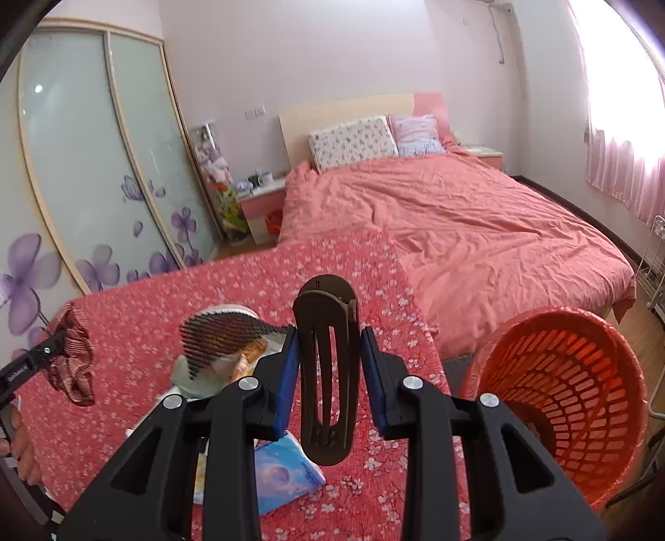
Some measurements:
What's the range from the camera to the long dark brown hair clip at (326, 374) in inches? 4.5 inches
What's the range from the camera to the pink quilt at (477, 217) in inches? 36.1 inches
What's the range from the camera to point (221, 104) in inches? 67.1 inches
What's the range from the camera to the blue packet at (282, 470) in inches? 5.7 inches
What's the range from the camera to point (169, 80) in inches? 56.3 inches
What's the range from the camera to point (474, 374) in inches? 8.3 inches
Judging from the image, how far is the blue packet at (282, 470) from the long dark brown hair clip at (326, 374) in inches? 4.3 inches
